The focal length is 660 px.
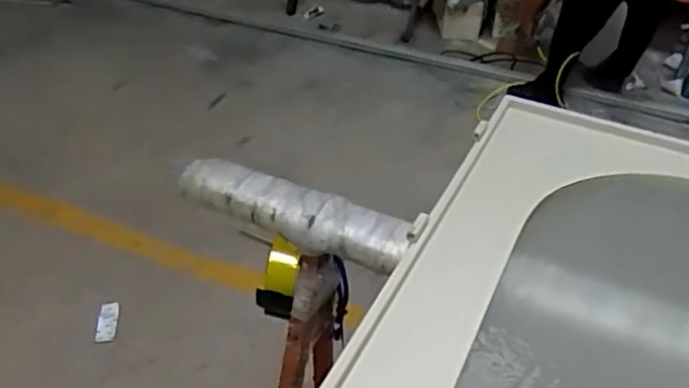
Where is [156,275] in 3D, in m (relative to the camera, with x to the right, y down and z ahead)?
(-0.599, 0.261, 2.103)

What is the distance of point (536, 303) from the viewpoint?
81.4 cm

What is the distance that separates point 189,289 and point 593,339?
4.902 feet

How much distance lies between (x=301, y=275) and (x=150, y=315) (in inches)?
47.76

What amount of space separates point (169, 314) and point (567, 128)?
1375 millimetres

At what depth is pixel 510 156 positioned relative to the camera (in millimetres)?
1080

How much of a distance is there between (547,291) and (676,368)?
0.16m

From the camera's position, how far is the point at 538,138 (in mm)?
1133

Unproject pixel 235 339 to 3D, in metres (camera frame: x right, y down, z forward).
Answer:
(-0.323, 0.431, 1.944)

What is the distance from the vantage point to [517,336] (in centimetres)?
80.9

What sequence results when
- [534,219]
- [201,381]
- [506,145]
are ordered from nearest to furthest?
[534,219], [506,145], [201,381]

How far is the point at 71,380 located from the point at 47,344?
0.15m

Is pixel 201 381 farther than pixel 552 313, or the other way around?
pixel 201 381

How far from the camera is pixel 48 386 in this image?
2028 mm

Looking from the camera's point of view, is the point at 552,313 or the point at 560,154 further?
the point at 560,154

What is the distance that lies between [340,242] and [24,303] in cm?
161.4

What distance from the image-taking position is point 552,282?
0.82 metres

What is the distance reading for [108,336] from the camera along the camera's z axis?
1885 mm

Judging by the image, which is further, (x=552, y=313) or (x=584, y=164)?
(x=584, y=164)

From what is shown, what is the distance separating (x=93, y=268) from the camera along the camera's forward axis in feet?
7.08

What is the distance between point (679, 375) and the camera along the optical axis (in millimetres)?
753

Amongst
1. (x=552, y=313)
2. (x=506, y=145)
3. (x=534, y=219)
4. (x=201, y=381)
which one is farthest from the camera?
(x=201, y=381)

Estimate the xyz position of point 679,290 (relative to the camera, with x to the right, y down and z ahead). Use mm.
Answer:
(513, 148, 1010)
